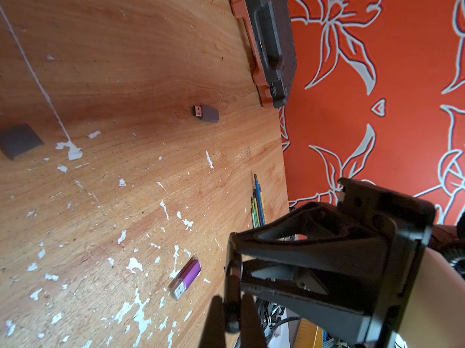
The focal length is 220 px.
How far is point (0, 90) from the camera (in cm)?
12.7
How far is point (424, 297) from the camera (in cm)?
12.4
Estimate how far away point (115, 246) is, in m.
0.187
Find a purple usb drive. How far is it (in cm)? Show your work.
Position in the image: (190, 271)
Endpoints: (172, 294), (198, 261)
Size in pixels = sqrt((198 - 172)**2 + (294 - 261)**2) = 42 px
Actual size ~ 4.7 cm
Distance from the camera = focal length * actual size / size in pixels = 220 * 4.7 / 42 = 24.6 cm
